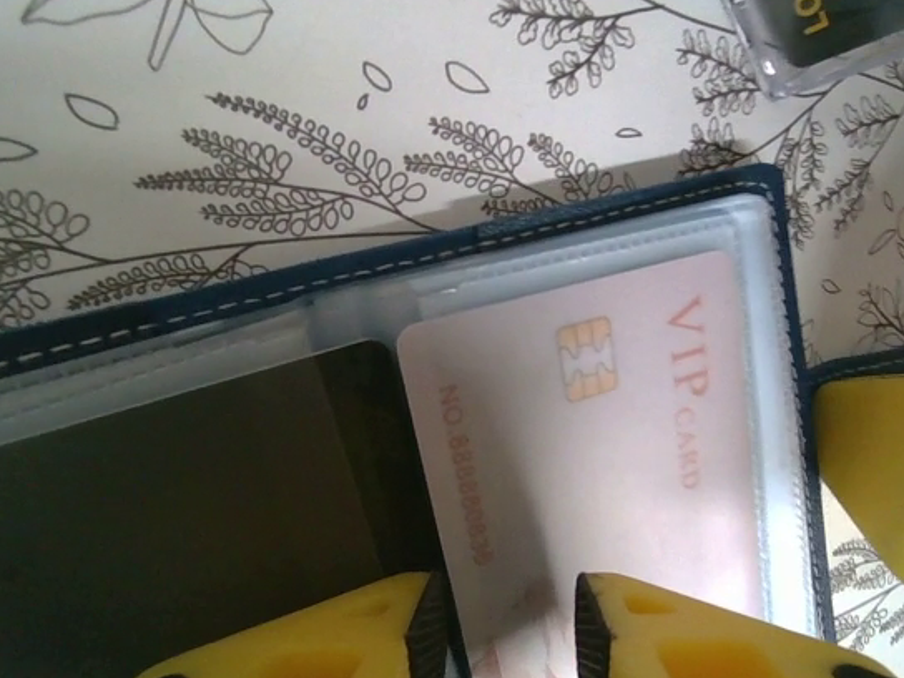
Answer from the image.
<question>Suppose something hits the black VIP card at [132, 537] on the side next to the tan credit card at [579, 412]. Does the black VIP card at [132, 537] move left or right in the image? Return JSON.</question>
<answer>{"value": "left"}</answer>
<question>If the tan credit card at [579, 412] tows the black VIP card at [132, 537] behind it, which way is the pair heading in the image, right or left? Return JSON.</question>
<answer>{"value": "right"}</answer>
